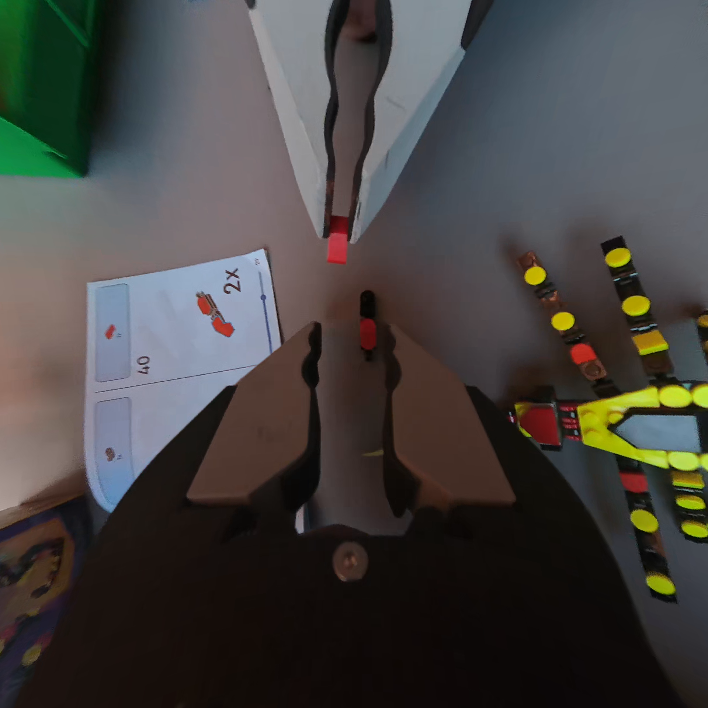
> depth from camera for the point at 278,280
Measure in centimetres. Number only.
16.6
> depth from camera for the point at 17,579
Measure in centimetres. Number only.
12.4
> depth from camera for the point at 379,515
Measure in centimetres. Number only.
15.4
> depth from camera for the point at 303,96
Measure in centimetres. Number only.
9.2
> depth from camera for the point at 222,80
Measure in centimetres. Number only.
17.5
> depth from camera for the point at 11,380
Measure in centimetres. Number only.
16.9
